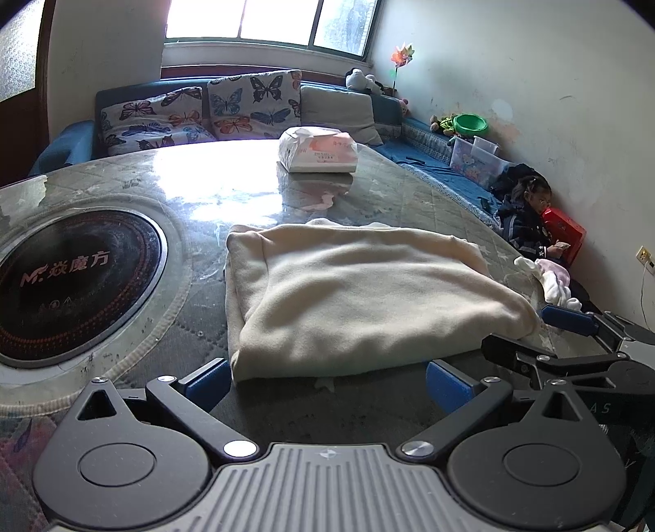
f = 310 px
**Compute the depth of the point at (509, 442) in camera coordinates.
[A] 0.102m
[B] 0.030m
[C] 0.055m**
C

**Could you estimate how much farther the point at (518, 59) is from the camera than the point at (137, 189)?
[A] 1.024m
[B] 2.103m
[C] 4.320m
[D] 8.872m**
A

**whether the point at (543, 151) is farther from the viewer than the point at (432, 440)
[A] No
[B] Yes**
B

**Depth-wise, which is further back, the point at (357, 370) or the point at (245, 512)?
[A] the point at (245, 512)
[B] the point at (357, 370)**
B

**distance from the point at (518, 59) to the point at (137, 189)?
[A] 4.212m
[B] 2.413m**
B

